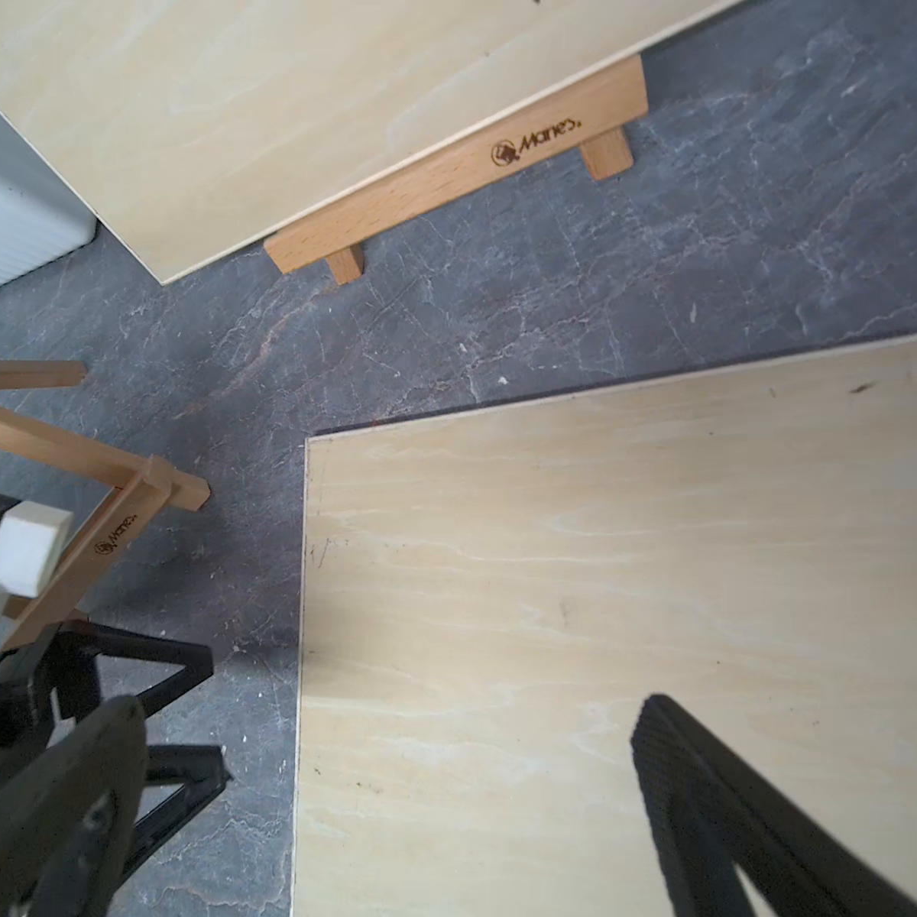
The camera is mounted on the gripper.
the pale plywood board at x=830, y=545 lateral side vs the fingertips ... right
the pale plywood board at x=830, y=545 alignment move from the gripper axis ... right by 161 mm and down by 28 mm
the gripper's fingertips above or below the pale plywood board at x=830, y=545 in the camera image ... below
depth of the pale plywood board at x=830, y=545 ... 190 mm
